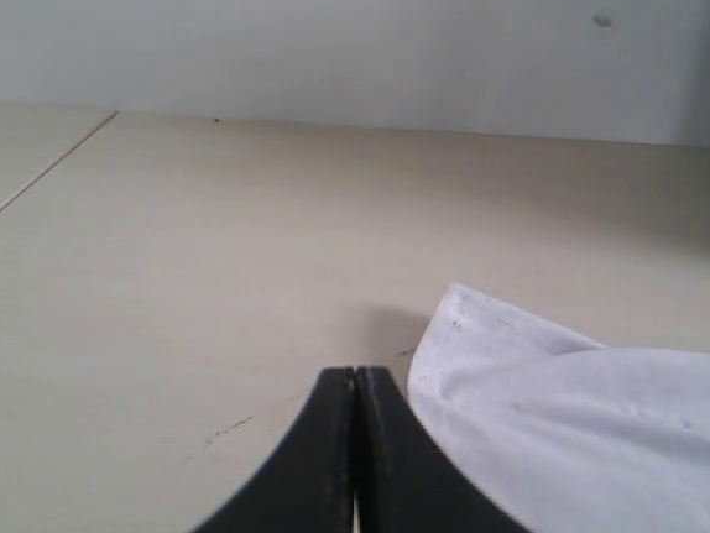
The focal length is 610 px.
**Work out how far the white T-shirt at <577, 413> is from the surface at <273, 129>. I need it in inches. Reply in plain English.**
The actual distance between the white T-shirt at <577, 413> and the surface at <273, 129> is close to 17.9 inches.

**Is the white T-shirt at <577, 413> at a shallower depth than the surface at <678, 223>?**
yes

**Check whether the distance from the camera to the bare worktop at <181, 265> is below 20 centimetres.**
no

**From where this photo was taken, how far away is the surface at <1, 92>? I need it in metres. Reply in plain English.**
The surface at <1, 92> has a depth from the camera of 0.712 metres.

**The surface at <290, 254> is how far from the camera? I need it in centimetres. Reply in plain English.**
The depth of the surface at <290, 254> is 47.0 centimetres.

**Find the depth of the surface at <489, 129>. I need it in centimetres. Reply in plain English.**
Measured from the camera, the surface at <489, 129> is 65.7 centimetres away.

